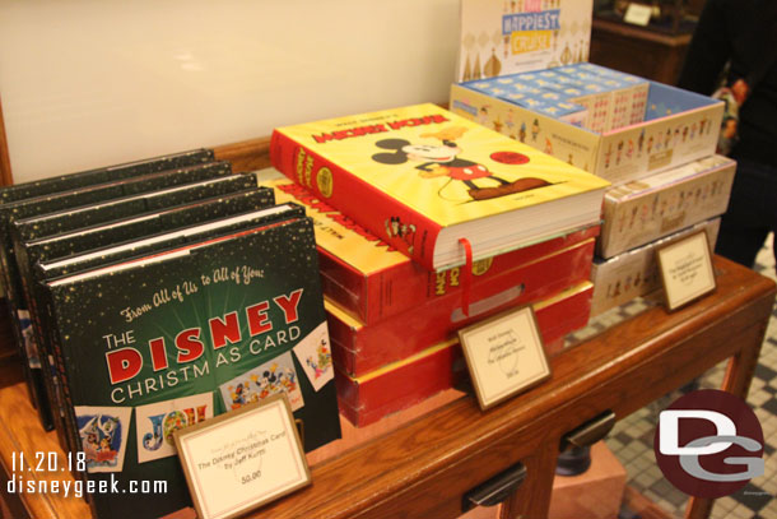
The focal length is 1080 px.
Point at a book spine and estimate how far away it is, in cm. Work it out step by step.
Location: (451, 311)
Edges: (334, 357), (591, 258)
Size in pixels = √((591 - 334)² + (357 - 258)²) = 275 px
True size ≈ 33.6 cm
Distance = focal length × true size / size in pixels = 1080 × 33.6 / 275 = 132.0 cm
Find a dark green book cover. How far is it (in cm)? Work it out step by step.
Location: (126, 207)
Edges: (12, 232), (254, 179)
Size in pixels = √((254 - 12)² + (232 - 179)²) = 248 px
True size ≈ 27.1 cm
Distance = focal length × true size / size in pixels = 1080 × 27.1 / 248 = 118.0 cm
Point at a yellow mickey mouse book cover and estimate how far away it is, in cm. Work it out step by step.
Location: (437, 181)
Edges: (271, 148), (598, 214)
Size in pixels = √((598 - 271)² + (214 - 148)²) = 334 px
True size ≈ 40.7 cm
Distance = focal length × true size / size in pixels = 1080 × 40.7 / 334 = 131.6 cm
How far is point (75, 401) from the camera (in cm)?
108.2
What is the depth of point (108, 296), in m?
1.074
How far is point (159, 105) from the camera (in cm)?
141.9
